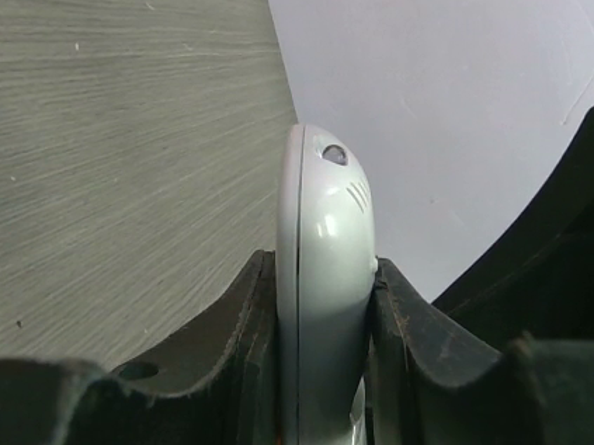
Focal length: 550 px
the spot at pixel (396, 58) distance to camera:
63.6 centimetres
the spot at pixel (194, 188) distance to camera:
39.0 centimetres
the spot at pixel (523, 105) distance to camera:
62.0 centimetres
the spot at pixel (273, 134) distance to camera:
56.3 centimetres
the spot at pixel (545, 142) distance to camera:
62.6 centimetres
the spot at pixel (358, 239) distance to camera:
10.7 centimetres
